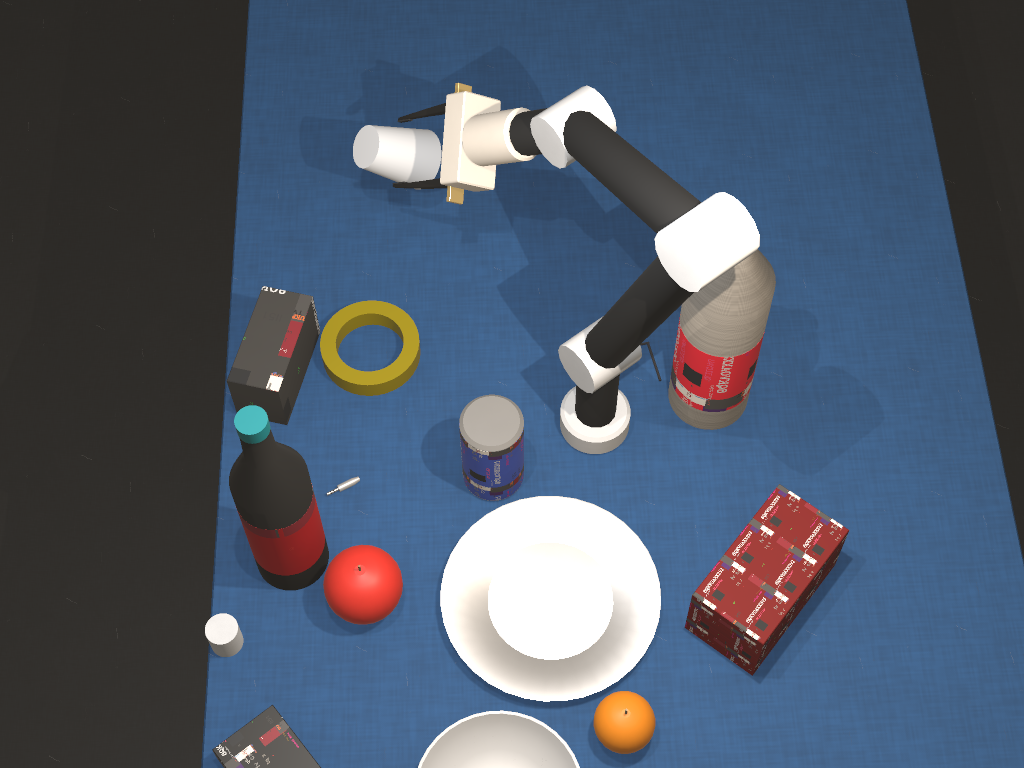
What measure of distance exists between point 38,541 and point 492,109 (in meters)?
1.133

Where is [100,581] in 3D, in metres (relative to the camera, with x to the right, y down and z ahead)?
(-0.612, 0.294, 2.402)

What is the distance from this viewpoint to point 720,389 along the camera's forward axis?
1696 mm

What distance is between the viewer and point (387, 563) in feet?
5.338

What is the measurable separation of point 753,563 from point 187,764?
3.361 ft

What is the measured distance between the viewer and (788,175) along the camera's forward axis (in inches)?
76.62

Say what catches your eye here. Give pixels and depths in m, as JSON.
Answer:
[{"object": "box", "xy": [765, 579], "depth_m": 1.589}, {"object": "plate", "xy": [550, 598], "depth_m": 1.672}]

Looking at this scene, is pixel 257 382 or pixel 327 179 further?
pixel 327 179

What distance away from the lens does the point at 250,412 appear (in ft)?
4.738

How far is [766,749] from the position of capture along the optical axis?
1595 millimetres

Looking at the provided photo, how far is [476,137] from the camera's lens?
166.3 centimetres

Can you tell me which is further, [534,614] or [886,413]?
[886,413]

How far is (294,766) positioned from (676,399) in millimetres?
562

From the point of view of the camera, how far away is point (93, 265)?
8.809 ft

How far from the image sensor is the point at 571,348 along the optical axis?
5.301 ft

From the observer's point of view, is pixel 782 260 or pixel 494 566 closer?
pixel 494 566

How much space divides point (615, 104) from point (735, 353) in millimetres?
494

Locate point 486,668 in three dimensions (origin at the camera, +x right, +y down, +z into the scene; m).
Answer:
(-0.026, 0.286, 1.623)
